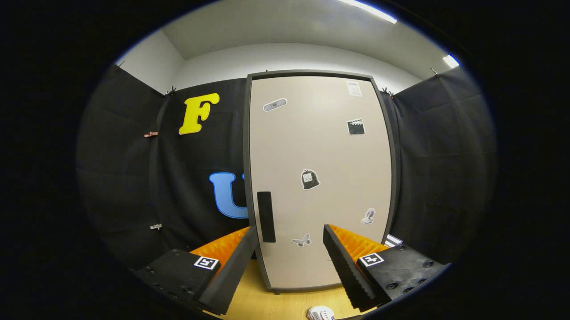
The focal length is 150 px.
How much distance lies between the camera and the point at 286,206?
0.305 meters

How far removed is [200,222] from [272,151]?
69.3 cm

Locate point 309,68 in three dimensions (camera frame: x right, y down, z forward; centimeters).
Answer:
(15.9, -86.3, 87.3)

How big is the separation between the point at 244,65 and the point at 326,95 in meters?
0.972

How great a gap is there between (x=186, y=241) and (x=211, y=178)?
0.518m

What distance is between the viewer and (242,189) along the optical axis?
692 millimetres

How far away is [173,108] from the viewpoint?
0.667 meters

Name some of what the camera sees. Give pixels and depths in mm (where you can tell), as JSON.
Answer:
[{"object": "white shoe", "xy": [320, 313]}, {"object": "tall shoe cabinet", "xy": [318, 178], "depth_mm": 304}, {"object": "black vertical handle", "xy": [266, 216], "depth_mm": 305}, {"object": "light wooden floor", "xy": [285, 304]}]

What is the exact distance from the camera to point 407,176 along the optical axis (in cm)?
74.0

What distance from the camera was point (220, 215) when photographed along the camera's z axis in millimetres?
673

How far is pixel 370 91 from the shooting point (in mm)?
302

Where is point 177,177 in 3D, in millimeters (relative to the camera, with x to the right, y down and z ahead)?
(-629, 73, 646)

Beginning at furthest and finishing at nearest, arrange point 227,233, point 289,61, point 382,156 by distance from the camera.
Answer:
point 289,61
point 227,233
point 382,156

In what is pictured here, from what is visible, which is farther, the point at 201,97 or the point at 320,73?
the point at 201,97

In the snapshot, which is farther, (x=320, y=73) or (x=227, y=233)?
(x=227, y=233)

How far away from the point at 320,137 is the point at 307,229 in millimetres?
238

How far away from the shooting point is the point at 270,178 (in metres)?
0.308

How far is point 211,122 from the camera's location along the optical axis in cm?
70.6
